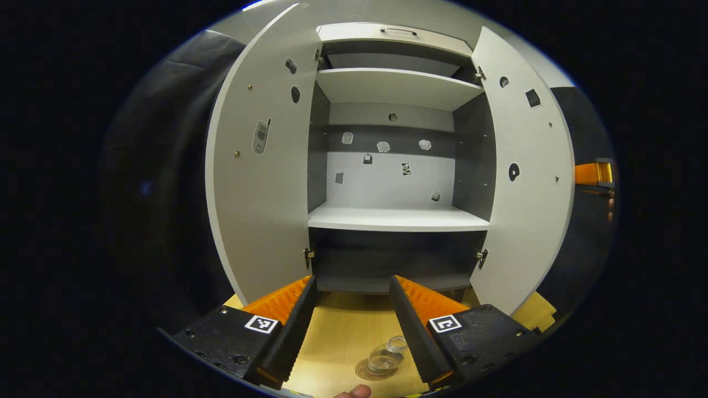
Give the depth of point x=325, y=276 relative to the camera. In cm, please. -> 45.3cm.
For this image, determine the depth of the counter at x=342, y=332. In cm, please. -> 35.9cm.
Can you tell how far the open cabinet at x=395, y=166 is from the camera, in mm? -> 617mm.
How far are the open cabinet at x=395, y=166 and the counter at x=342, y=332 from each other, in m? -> 0.637m.
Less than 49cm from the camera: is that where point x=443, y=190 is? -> No.
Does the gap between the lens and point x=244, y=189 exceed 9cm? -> Yes.
